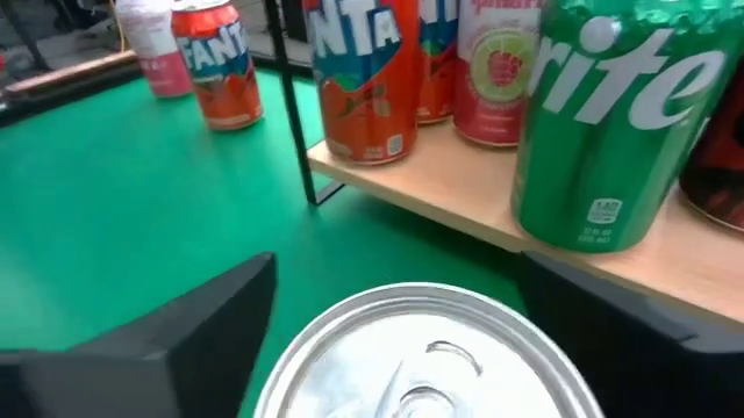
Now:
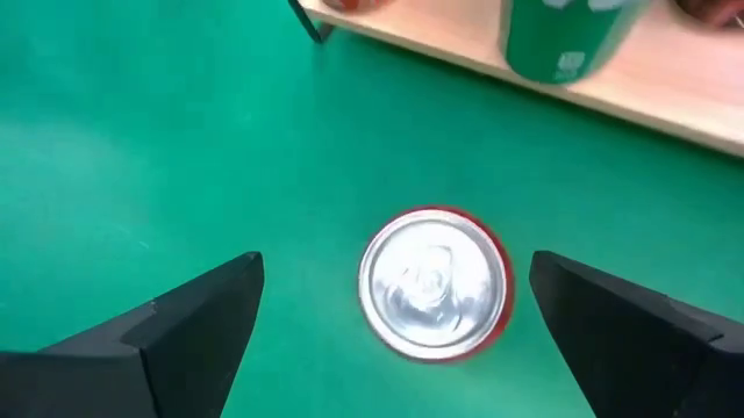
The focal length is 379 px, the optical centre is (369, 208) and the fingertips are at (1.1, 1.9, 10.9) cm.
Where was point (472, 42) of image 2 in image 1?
[481, 208]
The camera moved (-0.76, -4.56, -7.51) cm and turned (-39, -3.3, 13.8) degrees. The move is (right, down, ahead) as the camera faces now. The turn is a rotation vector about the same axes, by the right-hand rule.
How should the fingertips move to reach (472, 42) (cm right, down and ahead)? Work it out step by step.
Same point in image 1: (481, 208)
Lens distortion: small
Without the rotation = (481, 208) rotated by (39, 3.3, -13.8) degrees = (503, -146)
Shift in y = -146 - 42 = -188 px
Pixels from centre = -146 - 208 = -354 px
Depth = (focal length · move down - pixels from centre · move ahead) / shift = (379 · (-4.56) - (-354) · (-7.51)) / (-188) = (-1728.24 - 2658.54) / (-188) = -4386.78 / (-188) = 23.3 cm
Right of the camera = (x - centre x) · depth / focal length = (472 - 369) · 23.3 / 379 = 6.3 cm
Down from the camera = (y - centre y) · depth / focal length = (42 - 208) · 23.3 / 379 = -10.2 cm
From the fingertips = (right, down, depth) - fingertips = (6.3, -10.2, 23.3) - (1.1, 1.9, 10.9) = (5.2, -12.1, 12.4) cm
Between the fingers? no
